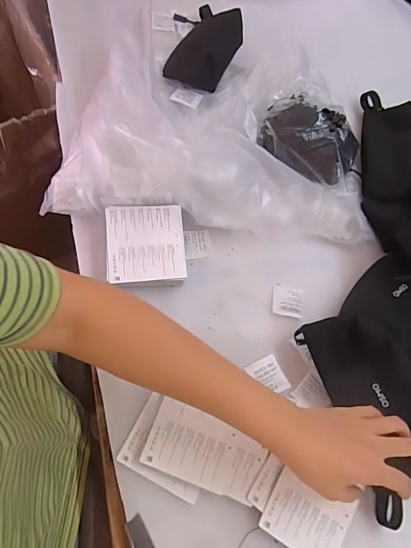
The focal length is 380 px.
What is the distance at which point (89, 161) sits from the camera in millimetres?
472

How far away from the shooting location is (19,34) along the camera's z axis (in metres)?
0.885

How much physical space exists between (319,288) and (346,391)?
13.1cm

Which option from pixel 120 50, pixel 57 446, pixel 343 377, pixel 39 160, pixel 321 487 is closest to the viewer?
pixel 321 487

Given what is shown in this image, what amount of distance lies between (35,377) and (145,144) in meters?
0.296

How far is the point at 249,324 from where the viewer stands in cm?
47.5

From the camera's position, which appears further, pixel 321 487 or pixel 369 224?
pixel 369 224

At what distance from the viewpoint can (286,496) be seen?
40.4 cm

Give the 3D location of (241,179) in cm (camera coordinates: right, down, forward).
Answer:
(4.3, -11.3, 45.3)

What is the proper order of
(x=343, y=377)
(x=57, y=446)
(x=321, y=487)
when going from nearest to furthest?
(x=321, y=487) → (x=57, y=446) → (x=343, y=377)

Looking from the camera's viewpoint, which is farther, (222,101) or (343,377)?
(222,101)

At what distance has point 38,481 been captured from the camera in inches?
14.64

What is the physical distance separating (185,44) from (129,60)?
16.0 cm

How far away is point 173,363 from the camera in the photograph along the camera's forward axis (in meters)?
0.323

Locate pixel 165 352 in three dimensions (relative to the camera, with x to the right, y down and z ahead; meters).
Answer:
(-0.033, 0.064, 0.318)

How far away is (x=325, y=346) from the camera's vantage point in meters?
0.446

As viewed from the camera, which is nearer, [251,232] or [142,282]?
[142,282]

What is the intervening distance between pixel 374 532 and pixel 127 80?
0.608 meters

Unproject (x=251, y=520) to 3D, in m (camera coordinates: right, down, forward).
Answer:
(0.046, 0.247, 0.394)

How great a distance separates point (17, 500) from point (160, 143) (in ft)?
1.249

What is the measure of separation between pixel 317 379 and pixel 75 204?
1.195 ft

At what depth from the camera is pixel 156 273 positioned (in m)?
0.453

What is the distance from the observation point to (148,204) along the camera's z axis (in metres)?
0.482
